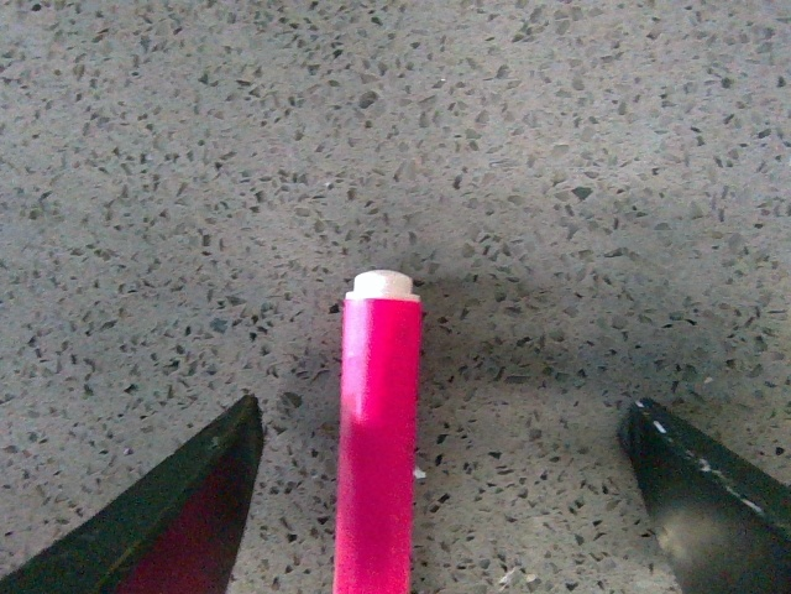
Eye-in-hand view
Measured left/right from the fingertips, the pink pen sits one centimetre to the left.
